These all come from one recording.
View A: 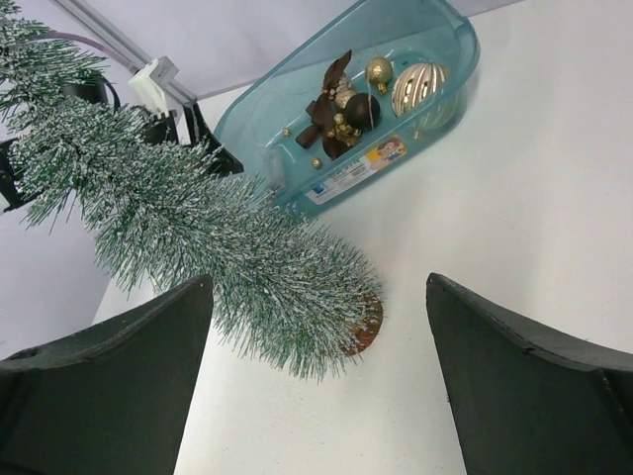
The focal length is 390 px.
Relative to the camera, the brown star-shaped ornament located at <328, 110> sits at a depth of 21.1 in.
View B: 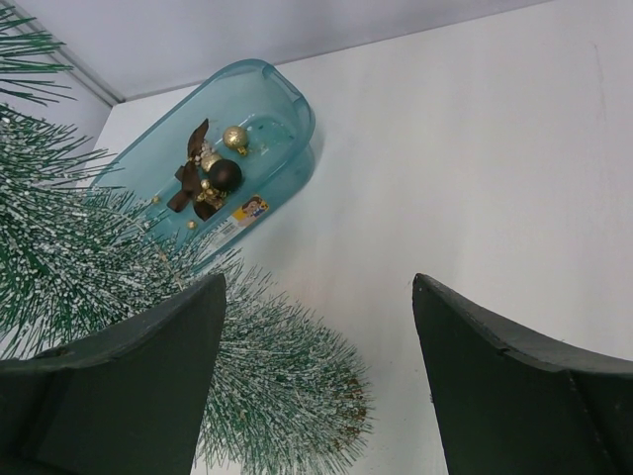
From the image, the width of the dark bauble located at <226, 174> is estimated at 1.9 in.
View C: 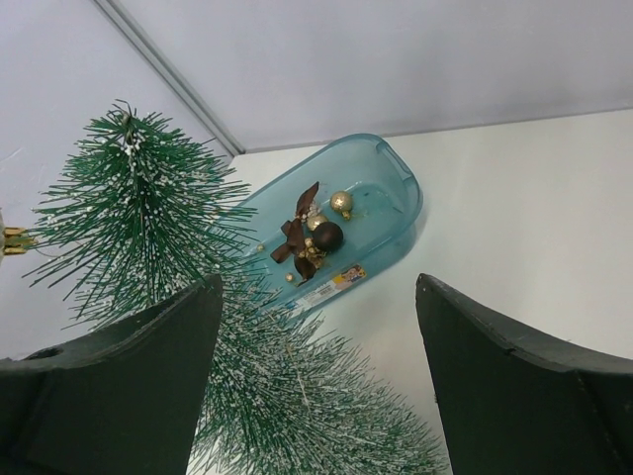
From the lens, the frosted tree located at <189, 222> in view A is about 10.3 in away.
